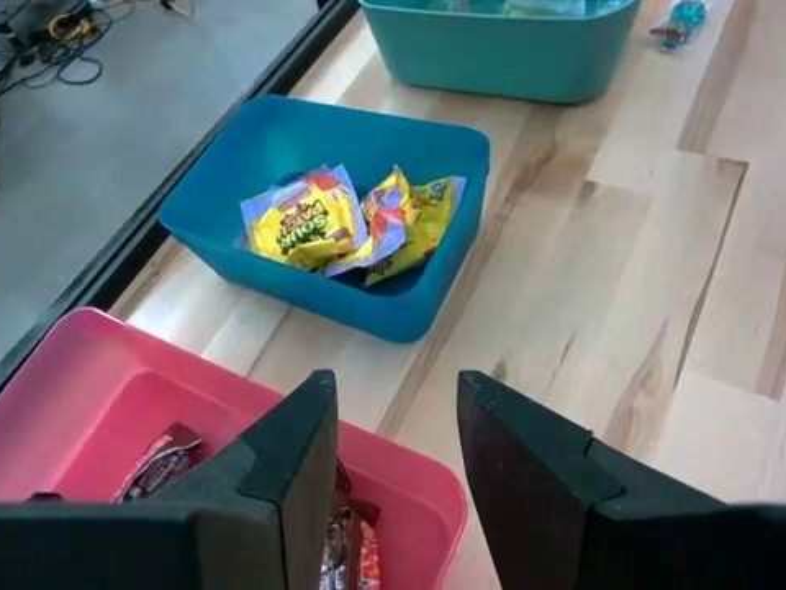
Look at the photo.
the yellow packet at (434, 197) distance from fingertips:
10 inches
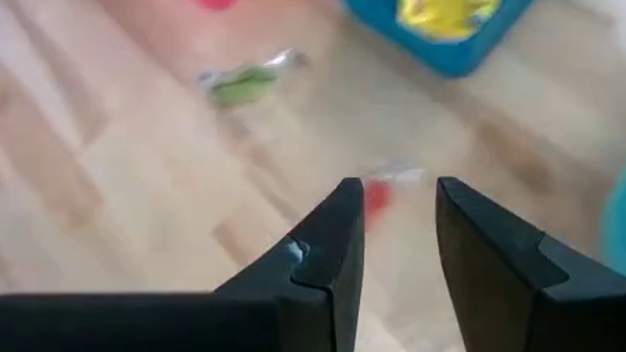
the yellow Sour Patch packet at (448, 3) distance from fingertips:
8 inches
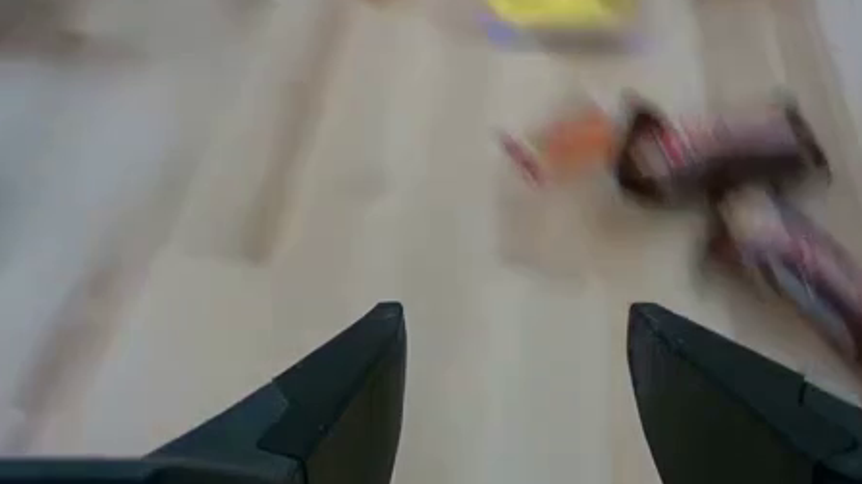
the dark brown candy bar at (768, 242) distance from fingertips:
6 inches
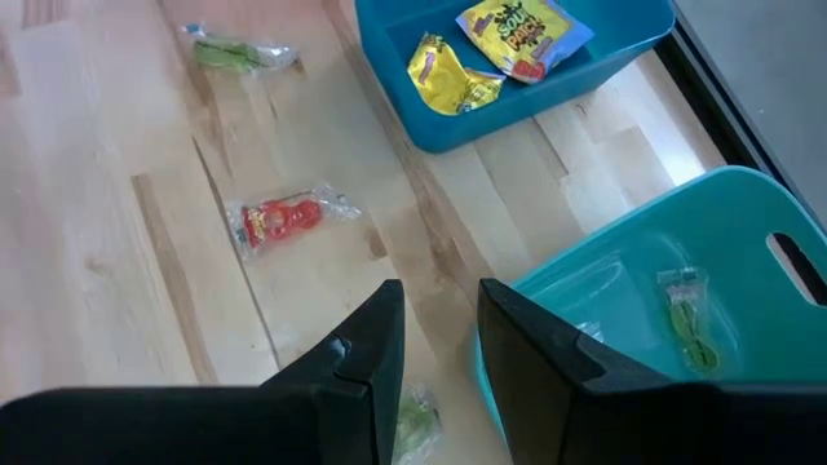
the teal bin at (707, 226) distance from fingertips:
10 inches
